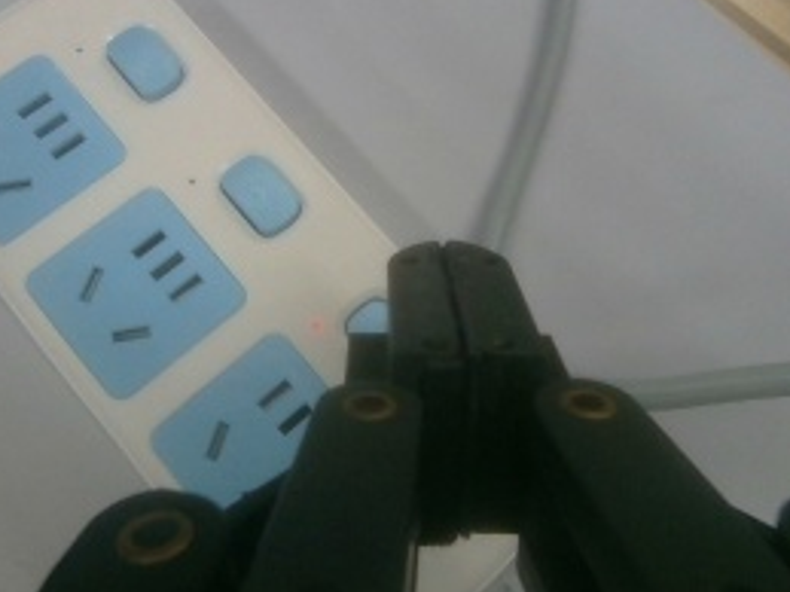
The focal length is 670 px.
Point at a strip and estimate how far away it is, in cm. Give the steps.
Pixel: (80, 215)
Edge pixels: (25, 325), (279, 120)
Size in pixels = sqrt((279 - 25)^2 + (325 - 120)^2) = 326 px
Actual size ≈ 7.0 cm
Distance from the camera = focal length * actual size / size in pixels = 670 * 7.0 / 326 = 14.4 cm
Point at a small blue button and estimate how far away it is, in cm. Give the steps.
Pixel: (260, 196)
Edge pixels: (235, 163), (289, 225)
Size in pixels = sqrt((289 - 235)^2 + (225 - 163)^2) = 82 px
Actual size ≈ 1.9 cm
Distance from the camera = focal length * actual size / size in pixels = 670 * 1.9 / 82 = 15.5 cm
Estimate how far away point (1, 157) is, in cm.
14.5
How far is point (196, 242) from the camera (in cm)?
14.4
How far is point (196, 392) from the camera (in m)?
0.137
